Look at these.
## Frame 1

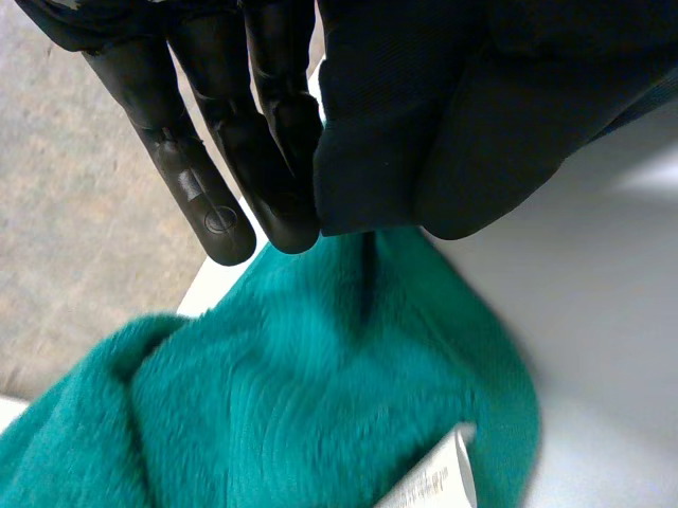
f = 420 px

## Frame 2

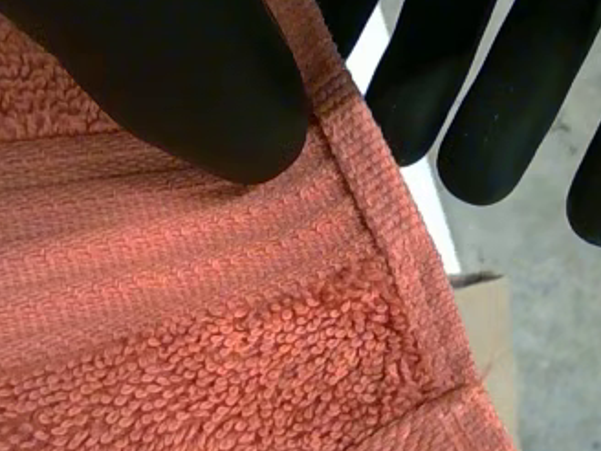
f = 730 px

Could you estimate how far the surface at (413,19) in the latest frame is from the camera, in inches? Approx. 5 inches
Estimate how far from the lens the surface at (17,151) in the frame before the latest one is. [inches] Approx. 18 inches
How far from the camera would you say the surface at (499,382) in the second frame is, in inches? Approx. 12 inches
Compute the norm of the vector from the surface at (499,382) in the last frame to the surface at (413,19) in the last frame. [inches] Approx. 9 inches
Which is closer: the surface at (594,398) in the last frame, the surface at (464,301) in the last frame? The surface at (464,301) in the last frame
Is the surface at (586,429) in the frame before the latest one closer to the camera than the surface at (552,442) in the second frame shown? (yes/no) Yes
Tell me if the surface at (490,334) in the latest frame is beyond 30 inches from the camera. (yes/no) No
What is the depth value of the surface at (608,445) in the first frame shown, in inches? Approx. 4 inches
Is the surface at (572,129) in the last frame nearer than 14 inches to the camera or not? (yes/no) No
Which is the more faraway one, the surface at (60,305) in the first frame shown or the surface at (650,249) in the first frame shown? The surface at (60,305) in the first frame shown
